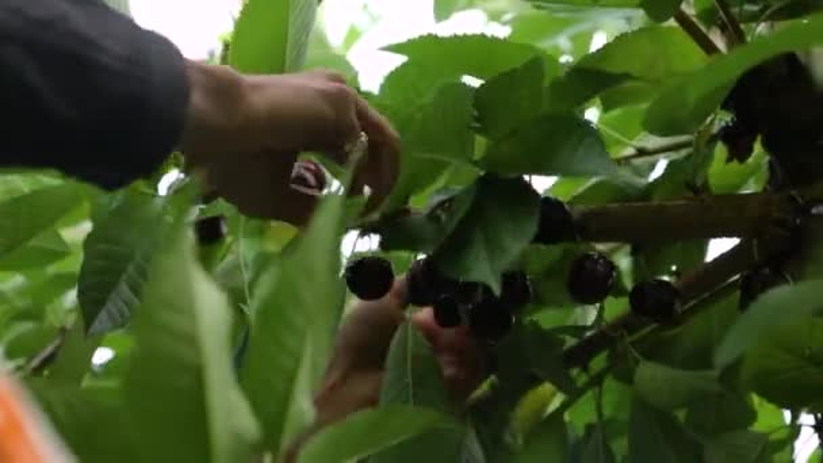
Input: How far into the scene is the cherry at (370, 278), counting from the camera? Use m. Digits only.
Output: 0.961
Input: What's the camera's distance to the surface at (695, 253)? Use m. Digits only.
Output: 1.066
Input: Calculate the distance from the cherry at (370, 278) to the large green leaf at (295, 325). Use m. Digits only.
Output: 0.341
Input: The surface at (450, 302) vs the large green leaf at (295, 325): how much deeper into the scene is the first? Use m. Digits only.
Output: 0.342
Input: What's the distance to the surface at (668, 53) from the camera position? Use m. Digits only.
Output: 0.960
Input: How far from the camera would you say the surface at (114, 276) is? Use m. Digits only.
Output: 0.902
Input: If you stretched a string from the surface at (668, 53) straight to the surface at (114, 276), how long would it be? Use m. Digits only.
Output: 0.314
